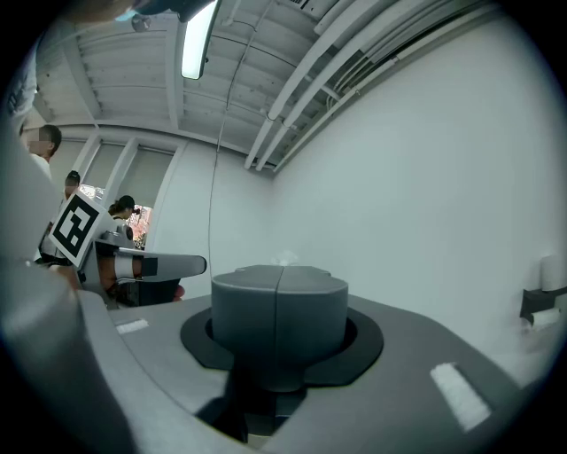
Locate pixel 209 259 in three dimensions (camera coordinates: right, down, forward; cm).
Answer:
(-90.9, 45.8, 146.6)

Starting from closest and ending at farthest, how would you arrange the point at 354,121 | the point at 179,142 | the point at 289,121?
the point at 354,121 → the point at 289,121 → the point at 179,142

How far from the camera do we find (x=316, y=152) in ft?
3.880

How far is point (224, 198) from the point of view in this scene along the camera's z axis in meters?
1.693

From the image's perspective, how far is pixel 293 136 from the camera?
1.734 metres

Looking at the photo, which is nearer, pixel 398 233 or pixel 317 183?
pixel 398 233

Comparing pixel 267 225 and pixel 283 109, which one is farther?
pixel 267 225

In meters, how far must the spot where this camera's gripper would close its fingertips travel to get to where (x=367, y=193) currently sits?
0.780

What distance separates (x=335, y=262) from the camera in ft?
2.622

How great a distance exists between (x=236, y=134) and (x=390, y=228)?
2084 millimetres

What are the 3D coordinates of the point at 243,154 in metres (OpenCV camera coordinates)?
(-0.652, -1.062, 1.937)

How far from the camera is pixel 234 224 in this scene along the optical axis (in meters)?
1.685

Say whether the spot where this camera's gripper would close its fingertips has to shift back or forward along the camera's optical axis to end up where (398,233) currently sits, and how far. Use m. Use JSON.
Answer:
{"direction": "forward", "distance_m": 0.397}

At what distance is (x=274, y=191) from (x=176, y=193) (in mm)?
1330

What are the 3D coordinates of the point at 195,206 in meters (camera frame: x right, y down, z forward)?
(-1.119, -0.196, 1.491)

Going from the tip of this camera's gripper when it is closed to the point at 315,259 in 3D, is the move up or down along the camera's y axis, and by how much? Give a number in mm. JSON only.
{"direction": "down", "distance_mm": 227}

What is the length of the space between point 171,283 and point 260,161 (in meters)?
1.864

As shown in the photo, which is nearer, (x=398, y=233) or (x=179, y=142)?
(x=398, y=233)

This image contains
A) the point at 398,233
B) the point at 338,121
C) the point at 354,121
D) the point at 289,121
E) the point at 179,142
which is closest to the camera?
the point at 398,233

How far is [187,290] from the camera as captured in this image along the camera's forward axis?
1.264 metres

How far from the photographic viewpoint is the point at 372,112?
2.169ft

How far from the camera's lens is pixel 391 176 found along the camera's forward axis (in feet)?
1.844

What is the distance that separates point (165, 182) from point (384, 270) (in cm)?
227.8

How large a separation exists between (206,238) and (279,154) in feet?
5.472

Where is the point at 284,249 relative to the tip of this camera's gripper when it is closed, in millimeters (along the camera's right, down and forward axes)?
(12, 239, 1269)

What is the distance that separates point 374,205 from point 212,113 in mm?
2026

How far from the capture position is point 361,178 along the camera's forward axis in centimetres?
72.6
